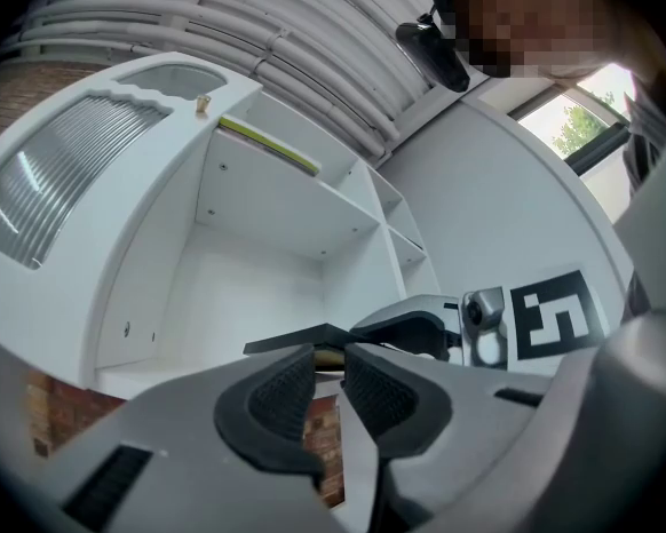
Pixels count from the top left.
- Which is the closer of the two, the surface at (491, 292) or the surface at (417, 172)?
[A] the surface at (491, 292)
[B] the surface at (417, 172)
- A
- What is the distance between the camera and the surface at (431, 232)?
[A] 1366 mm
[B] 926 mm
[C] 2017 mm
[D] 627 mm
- B
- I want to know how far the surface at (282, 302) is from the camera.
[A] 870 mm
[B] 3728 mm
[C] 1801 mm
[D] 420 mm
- D
